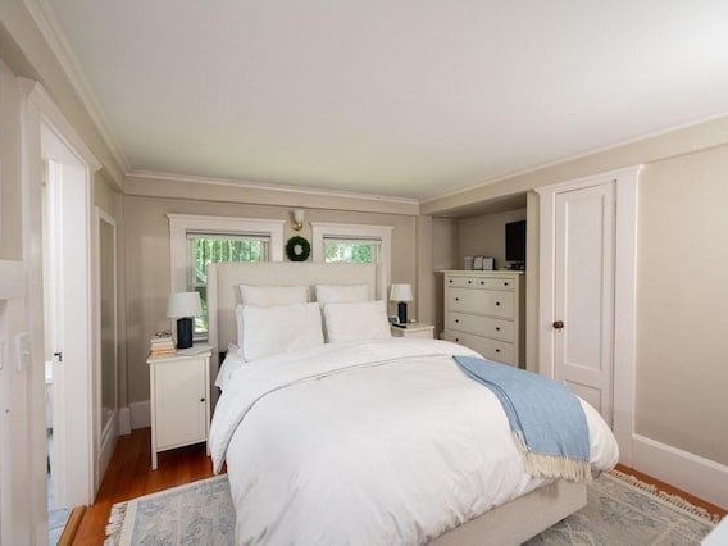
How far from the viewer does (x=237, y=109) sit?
2.00 m

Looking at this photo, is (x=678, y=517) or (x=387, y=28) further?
(x=678, y=517)

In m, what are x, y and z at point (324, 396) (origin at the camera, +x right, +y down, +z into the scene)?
(-0.19, 0.60, 1.74)

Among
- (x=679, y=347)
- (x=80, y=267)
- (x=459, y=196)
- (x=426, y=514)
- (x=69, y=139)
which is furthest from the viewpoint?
(x=459, y=196)

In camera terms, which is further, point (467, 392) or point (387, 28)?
point (467, 392)

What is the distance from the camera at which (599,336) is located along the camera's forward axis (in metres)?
2.83

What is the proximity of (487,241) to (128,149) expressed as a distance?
3920 mm

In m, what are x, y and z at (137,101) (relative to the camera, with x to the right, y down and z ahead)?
(-1.22, -0.92, 1.88)

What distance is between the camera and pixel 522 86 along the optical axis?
182 centimetres

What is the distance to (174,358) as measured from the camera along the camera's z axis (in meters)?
2.58

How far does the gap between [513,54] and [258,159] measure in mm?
2013

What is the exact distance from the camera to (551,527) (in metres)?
2.00

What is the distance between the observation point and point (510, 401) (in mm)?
1787

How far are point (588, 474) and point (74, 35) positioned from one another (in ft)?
9.78

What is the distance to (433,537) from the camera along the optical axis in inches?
54.0

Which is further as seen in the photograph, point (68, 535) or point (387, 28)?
point (68, 535)

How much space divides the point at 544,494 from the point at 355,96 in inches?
88.4

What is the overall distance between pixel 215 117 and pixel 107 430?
7.90 feet

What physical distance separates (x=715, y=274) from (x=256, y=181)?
11.8 feet

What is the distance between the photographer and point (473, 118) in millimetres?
2192

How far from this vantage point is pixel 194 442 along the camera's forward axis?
267 cm

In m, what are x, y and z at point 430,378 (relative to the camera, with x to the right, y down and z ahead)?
(0.37, 0.60, 2.04)

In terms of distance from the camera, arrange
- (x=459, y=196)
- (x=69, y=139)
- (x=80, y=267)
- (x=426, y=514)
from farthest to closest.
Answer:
(x=459, y=196)
(x=80, y=267)
(x=69, y=139)
(x=426, y=514)
